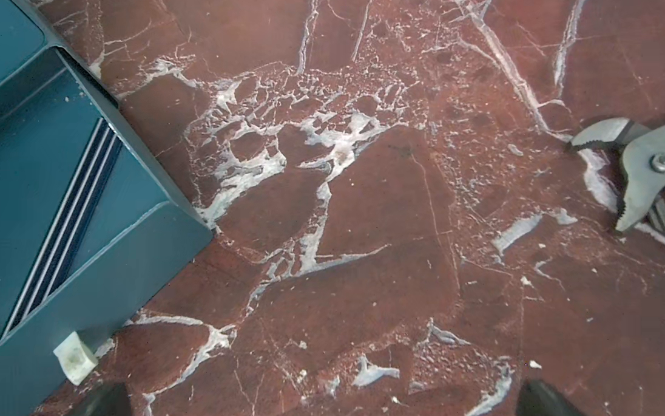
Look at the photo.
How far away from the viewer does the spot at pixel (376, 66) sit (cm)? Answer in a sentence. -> In this image, the depth of the spot at pixel (376, 66) is roughly 29.5 cm.
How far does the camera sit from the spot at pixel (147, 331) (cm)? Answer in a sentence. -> The spot at pixel (147, 331) sits 25.8 cm from the camera.
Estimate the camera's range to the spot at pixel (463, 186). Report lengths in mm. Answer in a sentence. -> The spot at pixel (463, 186) has a depth from the camera of 260 mm.
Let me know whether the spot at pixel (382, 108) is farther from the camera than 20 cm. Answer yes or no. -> yes
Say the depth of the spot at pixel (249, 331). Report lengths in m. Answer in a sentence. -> The spot at pixel (249, 331) appears at a camera distance of 0.250 m.
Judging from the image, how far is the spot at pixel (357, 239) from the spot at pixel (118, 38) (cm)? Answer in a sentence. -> The distance from the spot at pixel (357, 239) to the spot at pixel (118, 38) is 26.4 cm.
